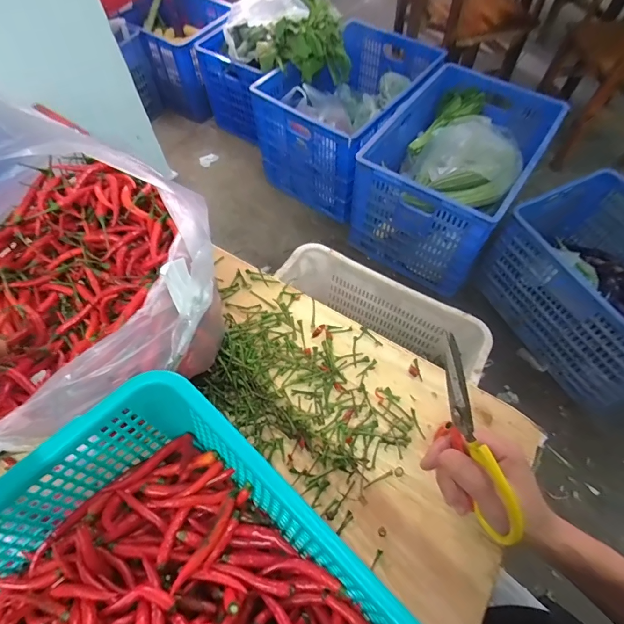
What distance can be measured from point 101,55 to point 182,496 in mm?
1273

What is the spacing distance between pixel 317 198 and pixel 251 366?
1223mm

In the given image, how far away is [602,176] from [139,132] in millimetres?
1536

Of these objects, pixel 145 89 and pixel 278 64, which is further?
pixel 145 89

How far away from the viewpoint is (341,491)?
392mm

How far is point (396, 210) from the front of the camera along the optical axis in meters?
1.239

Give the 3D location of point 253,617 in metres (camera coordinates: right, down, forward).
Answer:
(-0.048, 0.252, 0.310)

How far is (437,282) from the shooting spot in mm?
1396

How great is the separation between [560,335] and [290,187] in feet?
3.754

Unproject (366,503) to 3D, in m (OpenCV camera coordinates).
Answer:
(0.056, 0.197, 0.387)

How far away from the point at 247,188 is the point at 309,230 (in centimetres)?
42.4

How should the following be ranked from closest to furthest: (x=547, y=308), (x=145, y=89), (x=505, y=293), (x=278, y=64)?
(x=547, y=308) < (x=505, y=293) < (x=278, y=64) < (x=145, y=89)

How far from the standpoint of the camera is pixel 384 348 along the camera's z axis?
1.552ft

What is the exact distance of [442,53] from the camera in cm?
148.2

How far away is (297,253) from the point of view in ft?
3.664

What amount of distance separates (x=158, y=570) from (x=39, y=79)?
1325mm

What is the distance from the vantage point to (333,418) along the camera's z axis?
0.429 meters

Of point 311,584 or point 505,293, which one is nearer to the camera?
point 311,584

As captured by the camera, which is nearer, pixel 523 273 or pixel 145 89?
pixel 523 273

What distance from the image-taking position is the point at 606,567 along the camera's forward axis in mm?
320

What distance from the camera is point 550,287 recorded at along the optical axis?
1.104 metres

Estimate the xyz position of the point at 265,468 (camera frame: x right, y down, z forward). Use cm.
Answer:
(-3.7, 12.5, 29.8)

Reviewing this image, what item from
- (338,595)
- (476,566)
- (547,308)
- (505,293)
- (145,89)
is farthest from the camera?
(145,89)
